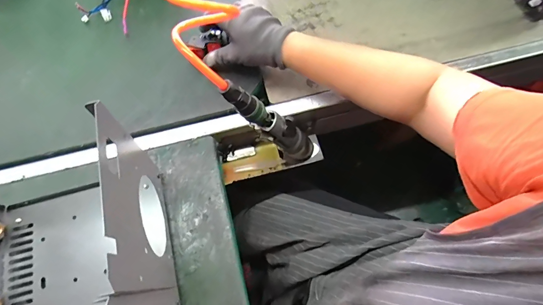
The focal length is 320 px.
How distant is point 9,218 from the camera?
399 mm

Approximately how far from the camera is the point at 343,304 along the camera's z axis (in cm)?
38.0

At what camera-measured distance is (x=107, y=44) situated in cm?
51.2

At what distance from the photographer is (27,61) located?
0.490 meters

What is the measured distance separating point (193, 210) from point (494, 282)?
12.37 inches

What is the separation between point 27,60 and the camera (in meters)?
0.490

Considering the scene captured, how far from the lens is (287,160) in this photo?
0.511 meters

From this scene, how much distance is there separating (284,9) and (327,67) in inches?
7.16

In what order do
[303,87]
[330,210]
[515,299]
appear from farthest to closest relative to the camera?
[330,210] > [303,87] > [515,299]

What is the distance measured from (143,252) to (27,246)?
0.725 ft

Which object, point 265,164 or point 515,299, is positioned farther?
point 265,164

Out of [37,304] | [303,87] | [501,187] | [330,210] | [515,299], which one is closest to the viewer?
[515,299]

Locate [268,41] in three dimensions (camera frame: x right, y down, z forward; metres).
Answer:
(-0.005, -0.146, 0.416)

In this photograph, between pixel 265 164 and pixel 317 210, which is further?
pixel 317 210

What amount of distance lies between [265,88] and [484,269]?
0.345 meters

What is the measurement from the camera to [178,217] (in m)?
0.414

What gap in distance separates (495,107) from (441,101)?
0.091 m

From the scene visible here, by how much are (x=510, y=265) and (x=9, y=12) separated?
2.483 ft

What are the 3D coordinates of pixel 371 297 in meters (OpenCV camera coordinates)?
(0.102, 0.149, 0.340)

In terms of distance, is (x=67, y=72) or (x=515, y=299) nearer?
(x=515, y=299)

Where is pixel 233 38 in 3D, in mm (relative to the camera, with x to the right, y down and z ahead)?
(-52, -156, 432)

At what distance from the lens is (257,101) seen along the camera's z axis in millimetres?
377

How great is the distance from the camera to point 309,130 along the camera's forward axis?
522 mm
